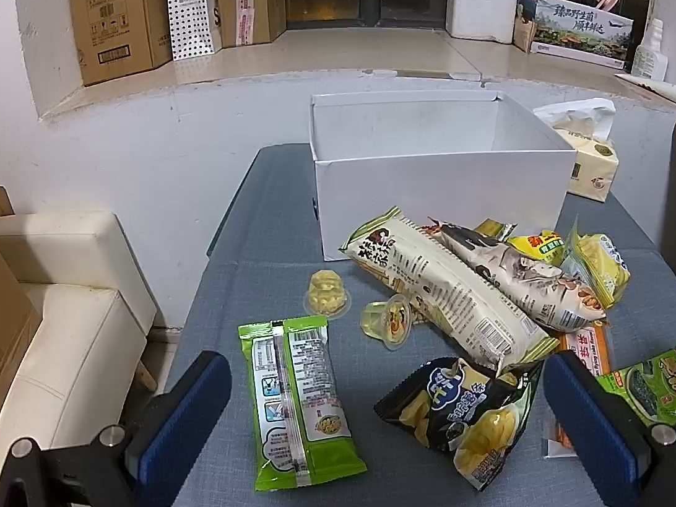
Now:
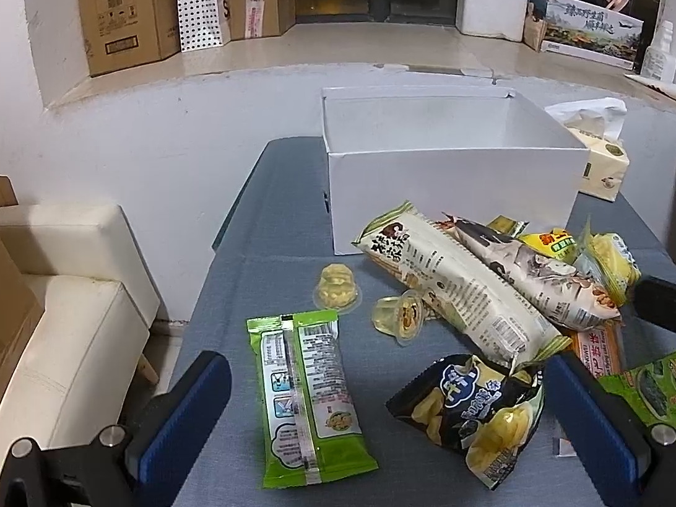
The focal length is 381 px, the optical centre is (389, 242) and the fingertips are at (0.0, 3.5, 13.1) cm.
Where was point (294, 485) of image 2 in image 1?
[285, 488]
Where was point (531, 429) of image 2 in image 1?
[518, 431]
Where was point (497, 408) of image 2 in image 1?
[483, 410]
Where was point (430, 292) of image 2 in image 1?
[417, 296]
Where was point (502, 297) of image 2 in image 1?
[487, 300]
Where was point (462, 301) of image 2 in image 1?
[448, 305]
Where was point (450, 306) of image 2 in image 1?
[436, 310]
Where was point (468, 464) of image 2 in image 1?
[456, 466]
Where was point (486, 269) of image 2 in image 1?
[471, 273]
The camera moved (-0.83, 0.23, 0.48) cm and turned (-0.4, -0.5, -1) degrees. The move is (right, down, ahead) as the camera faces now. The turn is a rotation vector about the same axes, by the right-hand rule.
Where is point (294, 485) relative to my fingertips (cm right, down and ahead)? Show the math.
In image 1: (285, 488)
Lens distortion: too large to triangulate
Depth by eye: about 21.2 cm
Right of the camera: about -6.4 cm
Down from the camera: about 16.3 cm
Offset = (right, down, depth) - fingertips = (-6.4, 16.3, 21.2) - (0.0, 3.5, 13.1) = (-6.4, 12.8, 8.1) cm
Would the fingertips close on that exact spot? no
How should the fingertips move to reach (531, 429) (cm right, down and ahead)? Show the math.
In image 1: (518, 431)
Lens distortion: too large to triangulate
Depth by eye: about 22.9 cm
Right of the camera: about 9.9 cm
Down from the camera: about 13.0 cm
Offset = (right, down, depth) - fingertips = (9.9, 13.0, 22.9) - (0.0, 3.5, 13.1) = (9.9, 9.5, 9.8) cm
Would the fingertips close on that exact spot? no
